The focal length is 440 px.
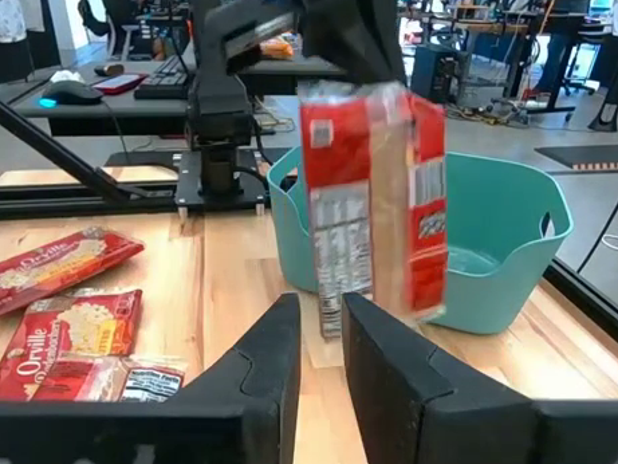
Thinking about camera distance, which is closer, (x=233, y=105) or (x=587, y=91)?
(x=233, y=105)

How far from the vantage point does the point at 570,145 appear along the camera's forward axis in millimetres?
3545

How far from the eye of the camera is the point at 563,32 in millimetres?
3772

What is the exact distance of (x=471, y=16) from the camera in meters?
4.10

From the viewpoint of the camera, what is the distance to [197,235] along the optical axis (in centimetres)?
54.7

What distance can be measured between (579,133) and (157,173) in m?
4.13

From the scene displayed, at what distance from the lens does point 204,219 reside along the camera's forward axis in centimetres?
58.3

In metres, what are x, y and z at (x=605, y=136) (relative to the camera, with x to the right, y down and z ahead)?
(2.521, -0.818, 3.840)

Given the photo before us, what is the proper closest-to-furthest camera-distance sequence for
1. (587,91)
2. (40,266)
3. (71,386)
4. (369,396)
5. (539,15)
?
(369,396), (71,386), (40,266), (539,15), (587,91)

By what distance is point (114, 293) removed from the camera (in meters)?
0.42

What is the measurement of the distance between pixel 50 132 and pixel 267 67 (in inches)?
17.57

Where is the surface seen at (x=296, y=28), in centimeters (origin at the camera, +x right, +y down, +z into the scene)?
(-0.8, -13.3, 28.5)

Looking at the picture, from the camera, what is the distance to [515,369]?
38.4 centimetres

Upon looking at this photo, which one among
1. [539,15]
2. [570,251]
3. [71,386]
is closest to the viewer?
[71,386]

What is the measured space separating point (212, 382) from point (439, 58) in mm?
4667

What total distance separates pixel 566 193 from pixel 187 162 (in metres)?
2.71

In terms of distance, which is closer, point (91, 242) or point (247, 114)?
point (91, 242)

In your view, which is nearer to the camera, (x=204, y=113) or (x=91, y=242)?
(x=91, y=242)

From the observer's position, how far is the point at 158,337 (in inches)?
15.23

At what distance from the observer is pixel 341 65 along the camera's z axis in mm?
299

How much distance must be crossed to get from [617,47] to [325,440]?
514.6 cm

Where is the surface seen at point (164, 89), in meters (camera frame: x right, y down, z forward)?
(-0.295, -0.290, 0.867)
